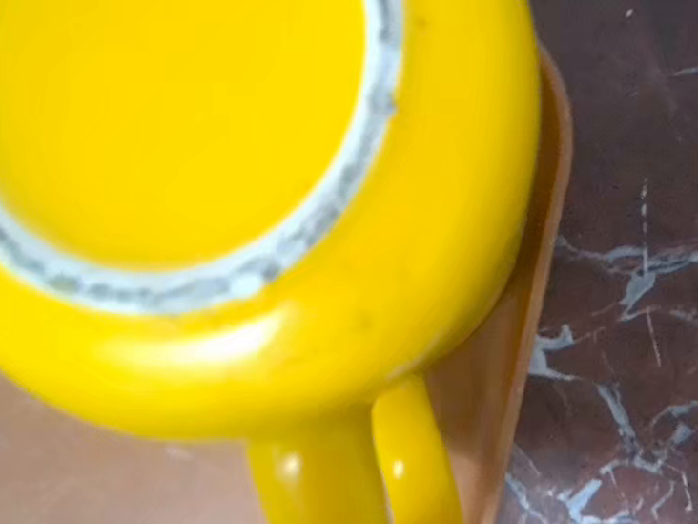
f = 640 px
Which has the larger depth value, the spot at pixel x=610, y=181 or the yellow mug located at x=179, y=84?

the spot at pixel x=610, y=181

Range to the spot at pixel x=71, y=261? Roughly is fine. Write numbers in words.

seven centimetres

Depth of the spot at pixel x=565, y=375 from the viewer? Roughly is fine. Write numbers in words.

fifteen centimetres

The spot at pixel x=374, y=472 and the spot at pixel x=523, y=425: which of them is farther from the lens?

the spot at pixel x=523, y=425

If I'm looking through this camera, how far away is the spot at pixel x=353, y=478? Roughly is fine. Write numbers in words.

eight centimetres

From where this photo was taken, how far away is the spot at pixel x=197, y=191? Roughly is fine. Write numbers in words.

seven centimetres

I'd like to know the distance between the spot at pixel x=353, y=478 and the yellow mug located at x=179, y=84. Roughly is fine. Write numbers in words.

five centimetres

